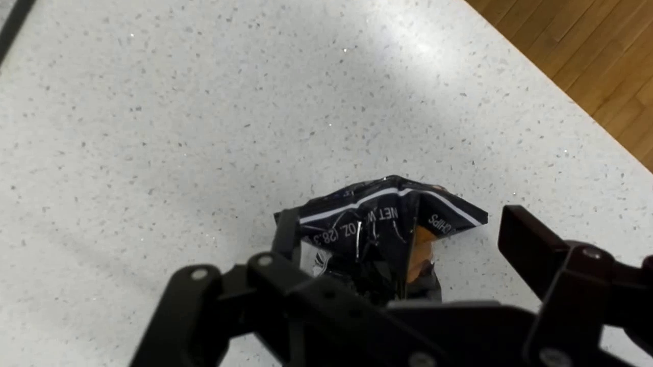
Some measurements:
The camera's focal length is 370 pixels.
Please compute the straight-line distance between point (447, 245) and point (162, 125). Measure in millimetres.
201 mm
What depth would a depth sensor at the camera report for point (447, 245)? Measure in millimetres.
257 mm
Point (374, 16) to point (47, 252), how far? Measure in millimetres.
256 mm
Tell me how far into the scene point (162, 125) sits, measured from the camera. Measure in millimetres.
226 mm
